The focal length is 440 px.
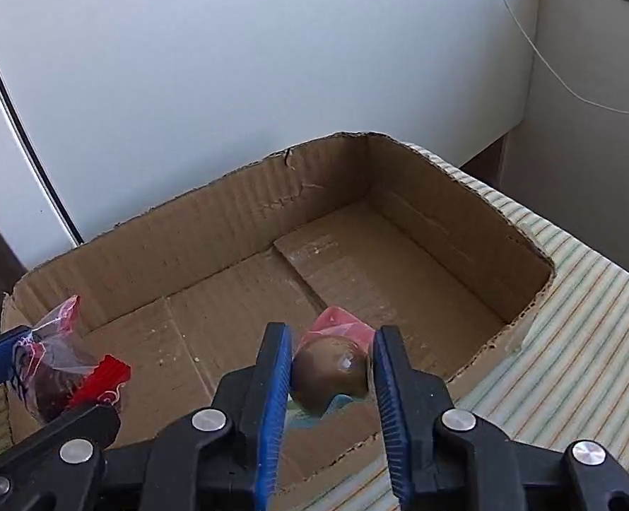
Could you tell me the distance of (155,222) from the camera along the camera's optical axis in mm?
243

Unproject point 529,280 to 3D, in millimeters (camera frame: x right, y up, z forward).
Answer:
(109, -14, 202)

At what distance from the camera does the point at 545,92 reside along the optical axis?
54.4cm

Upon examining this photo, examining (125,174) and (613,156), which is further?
(613,156)

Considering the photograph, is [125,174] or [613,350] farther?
[125,174]

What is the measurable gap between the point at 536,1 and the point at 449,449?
1.986ft

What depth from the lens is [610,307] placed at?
0.228 metres

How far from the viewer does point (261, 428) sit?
7.9 cm

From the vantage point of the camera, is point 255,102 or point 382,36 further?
point 382,36

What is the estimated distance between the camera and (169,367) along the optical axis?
0.761 ft

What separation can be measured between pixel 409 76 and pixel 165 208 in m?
0.270

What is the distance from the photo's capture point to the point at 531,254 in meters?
0.194

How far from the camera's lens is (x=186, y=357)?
236mm

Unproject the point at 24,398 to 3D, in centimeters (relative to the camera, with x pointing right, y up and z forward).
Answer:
(-10.6, -5.4, 12.7)

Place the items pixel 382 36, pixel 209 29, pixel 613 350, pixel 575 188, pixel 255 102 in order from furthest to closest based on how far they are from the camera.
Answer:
1. pixel 575 188
2. pixel 382 36
3. pixel 255 102
4. pixel 209 29
5. pixel 613 350

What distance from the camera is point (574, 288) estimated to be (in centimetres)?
24.4

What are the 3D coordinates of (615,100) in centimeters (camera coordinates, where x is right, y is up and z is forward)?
(40.2, 20.1, 45.1)

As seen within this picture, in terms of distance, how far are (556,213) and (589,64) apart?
26.0cm

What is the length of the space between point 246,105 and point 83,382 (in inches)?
8.58

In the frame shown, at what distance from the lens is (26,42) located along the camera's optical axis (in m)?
0.169

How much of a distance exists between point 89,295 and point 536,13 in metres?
0.616

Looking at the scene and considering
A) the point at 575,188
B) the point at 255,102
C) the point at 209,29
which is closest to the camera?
the point at 209,29

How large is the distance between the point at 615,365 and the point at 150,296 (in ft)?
0.940
